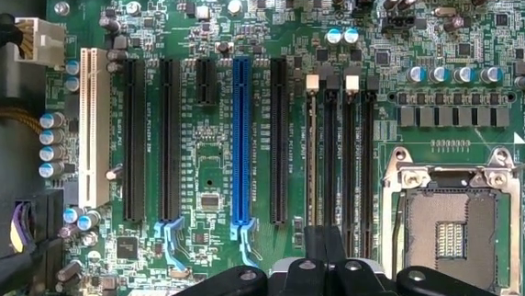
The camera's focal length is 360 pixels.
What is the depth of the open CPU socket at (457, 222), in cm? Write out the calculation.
True size ≈ 7.7 cm
Edges: (382, 222), (519, 223)
Apparent size = √((519 − 382)² + (223 − 222)²) = 137 px
Distance = focal length × true size ÷ apparent size = 360 × 7.7 ÷ 137 = 20.2 cm
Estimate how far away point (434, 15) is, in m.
0.20
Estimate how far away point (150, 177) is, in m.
0.20
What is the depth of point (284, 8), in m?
0.20
